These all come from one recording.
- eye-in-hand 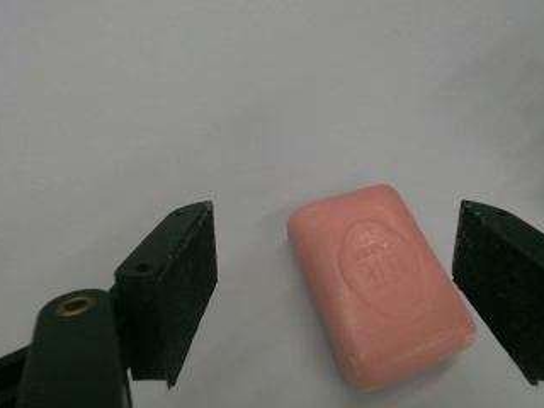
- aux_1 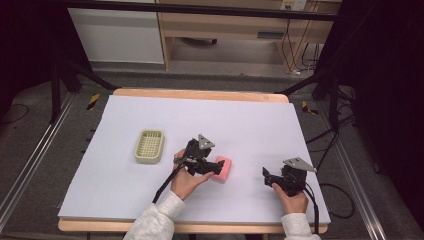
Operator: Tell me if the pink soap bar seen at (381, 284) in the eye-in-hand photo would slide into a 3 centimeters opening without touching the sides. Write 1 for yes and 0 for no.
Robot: 0
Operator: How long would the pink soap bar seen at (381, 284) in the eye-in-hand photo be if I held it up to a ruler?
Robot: ~7.4 centimeters
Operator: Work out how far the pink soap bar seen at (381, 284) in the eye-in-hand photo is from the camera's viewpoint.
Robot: ~13.9 centimeters
